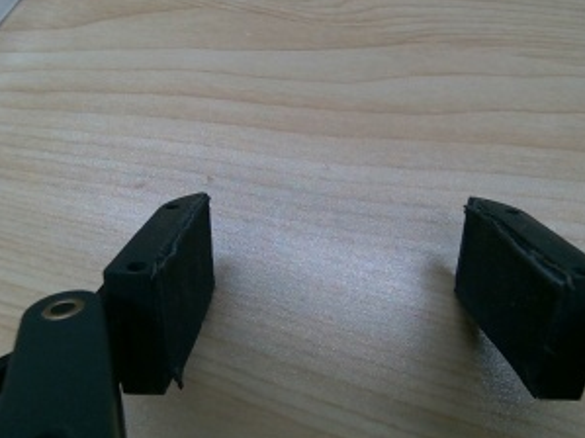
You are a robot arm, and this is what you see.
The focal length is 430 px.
Prompt: how about pixel column 124, row 53, is it farther than 30 centimeters from the camera
Response: no

Prompt: I'm checking: pixel column 405, row 315 further than 5 centimeters from the camera?
Response: yes

Prompt: I want to know how far pixel column 182, row 339 is from the camera.
Response: 7.5 centimeters

Prompt: Please determine how far apart pixel column 192, row 286 and pixel column 124, row 53 are.
Response: 10.4 centimeters

Prompt: What is the depth value of pixel column 470, row 288?
Response: 8.9 centimeters

Prompt: What distance is there between pixel column 470, row 288 and pixel column 476, row 116?
Response: 6.8 centimeters

Prompt: What's the depth to pixel column 192, row 286?
Response: 8.1 centimeters

Prompt: What's the distance to pixel column 476, row 116 from the camera position?
Response: 13.3 centimeters

